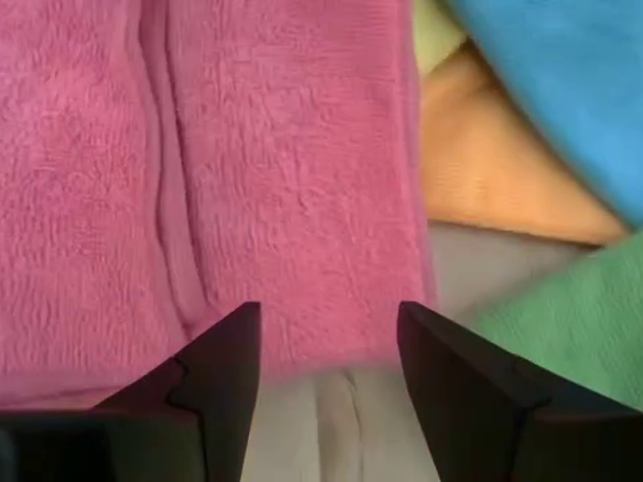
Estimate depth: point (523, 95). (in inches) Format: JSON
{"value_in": 6.6}
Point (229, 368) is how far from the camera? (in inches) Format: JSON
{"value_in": 2.8}
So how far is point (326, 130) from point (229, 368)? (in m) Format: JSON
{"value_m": 0.097}
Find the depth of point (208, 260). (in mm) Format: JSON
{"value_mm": 133}
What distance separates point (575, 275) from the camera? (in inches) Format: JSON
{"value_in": 6.4}
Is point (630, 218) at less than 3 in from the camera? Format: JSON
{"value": false}
